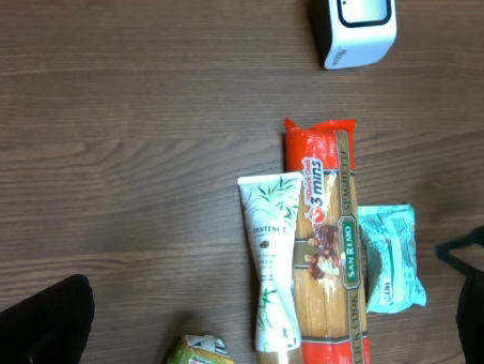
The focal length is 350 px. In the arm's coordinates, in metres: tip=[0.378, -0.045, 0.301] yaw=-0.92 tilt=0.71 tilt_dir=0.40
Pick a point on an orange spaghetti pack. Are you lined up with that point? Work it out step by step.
Orange spaghetti pack: at (324, 245)
Spot straight below the gripper: (209, 262)
Offset right in the picture ≈ 0.122 m
Offset up in the picture ≈ 0.020 m
Picture right, in the arm's axes = (cos(yaw), sin(yaw)) = (cos(-0.92), sin(-0.92)) = (0.606, -0.796)
Picture up, in the arm's axes = (-sin(yaw), cos(yaw)) = (0.796, 0.606)
Move = offset right × picture right + offset up × picture up = 0.122 × (0.606, -0.796) + 0.020 × (0.796, 0.606) = (0.090, -0.085) m
New position = tip + move = (0.378, -0.045) + (0.090, -0.085) = (0.468, -0.130) m
Distance to move = √(0.090² + (-0.085)²) = 0.124 m
Lined up (within 0.02 m)? 0.124 ≥ 0.02, so no
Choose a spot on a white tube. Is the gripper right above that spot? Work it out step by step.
White tube: at (270, 251)
Spot straight below the gripper: (209, 262)
Offset right in the picture ≈ 0.059 m
Offset up in the picture ≈ 0.013 m
Picture right, in the arm's axes = (cos(yaw), sin(yaw)) = (cos(-0.92), sin(-0.92)) = (0.606, -0.796)
Picture up, in the arm's axes = (-sin(yaw), cos(yaw)) = (0.796, 0.606)
Move = offset right × picture right + offset up × picture up = 0.059 × (0.606, -0.796) + 0.013 × (0.796, 0.606) = (0.046, -0.039) m
New position = tip + move = (0.378, -0.045) + (0.046, -0.039) = (0.424, -0.084) m
Distance to move = √(0.046² + (-0.039)²) = 0.060 m
Lined up (within 0.02 m)? 0.060 ≥ 0.02, so no
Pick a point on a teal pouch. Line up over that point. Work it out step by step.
Teal pouch: at (392, 258)
Spot straight below the gripper: (209, 262)
Offset right in the picture ≈ 0.207 m
Offset up in the picture ≈ 0.007 m
Picture right, in the arm's axes = (cos(yaw), sin(yaw)) = (cos(-0.92), sin(-0.92)) = (0.606, -0.796)
Picture up, in the arm's axes = (-sin(yaw), cos(yaw)) = (0.796, 0.606)
Move = offset right × picture right + offset up × picture up = 0.207 × (0.606, -0.796) + 0.007 × (0.796, 0.606) = (0.131, -0.161) m
New position = tip + move = (0.378, -0.045) + (0.131, -0.161) = (0.509, -0.206) m
Distance to move = √(0.131² + (-0.161)²) = 0.208 m
Already lined up (within 0.02 m)? 0.208 ≥ 0.02, so no
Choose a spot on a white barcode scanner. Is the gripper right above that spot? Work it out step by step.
White barcode scanner: at (355, 18)
Spot straight below the gripper: (209, 262)
Offset right in the picture ≈ 0.155 m
Offset up in the picture ≈ 0.286 m
Picture right, in the arm's axes = (cos(yaw), sin(yaw)) = (cos(-0.92), sin(-0.92)) = (0.606, -0.796)
Picture up, in the arm's axes = (-sin(yaw), cos(yaw)) = (0.796, 0.606)
Move = offset right × picture right + offset up × picture up = 0.155 × (0.606, -0.796) + 0.286 × (0.796, 0.606) = (0.322, 0.050) m
New position = tip + move = (0.378, -0.045) + (0.322, 0.050) = (0.700, 0.005) m
Distance to move = √(0.322² + 0.050²) = 0.326 m
Lined up (within 0.02 m)? 0.326 ≥ 0.02, so no
